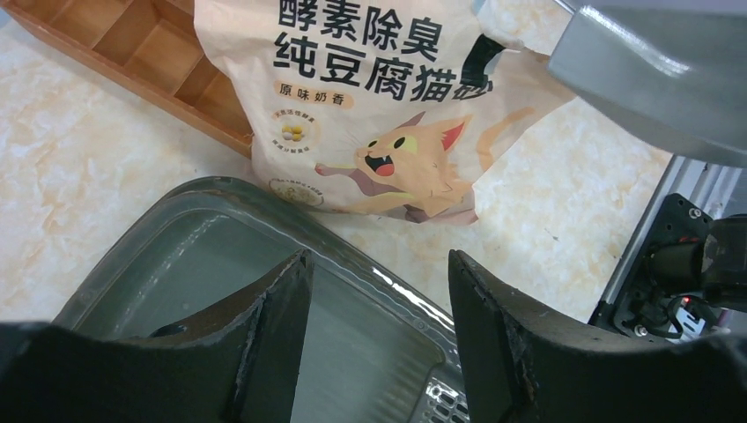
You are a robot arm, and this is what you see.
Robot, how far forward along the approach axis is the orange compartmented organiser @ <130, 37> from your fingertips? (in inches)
approx. 12.1 in
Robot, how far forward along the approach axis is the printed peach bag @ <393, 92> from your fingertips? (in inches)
approx. 5.7 in
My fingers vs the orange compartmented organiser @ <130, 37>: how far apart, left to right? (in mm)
left: 259 mm
